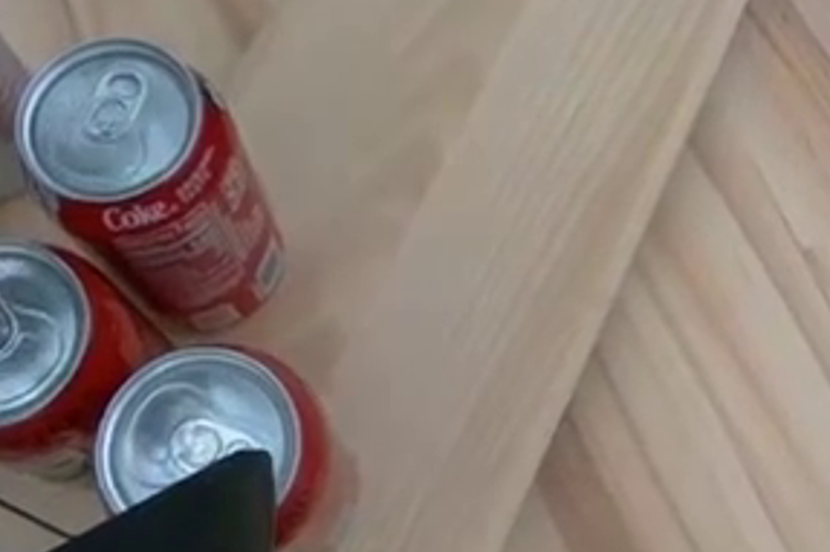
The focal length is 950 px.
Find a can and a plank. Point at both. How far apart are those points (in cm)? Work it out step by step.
Can: at (146, 183), depth ≈ 27.6 cm
Plank: at (472, 79), depth ≈ 42.8 cm
Gap across the image ≈ 11.7 cm
Depth gap = 42.8 - 27.6 = 15.2 cm
Straight-line distance = √(gap across the image² + depth gap²) = √(11.7² + 15.2²) = 19.2 cm
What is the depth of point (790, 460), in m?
0.426
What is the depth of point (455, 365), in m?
0.389
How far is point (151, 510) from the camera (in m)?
0.087
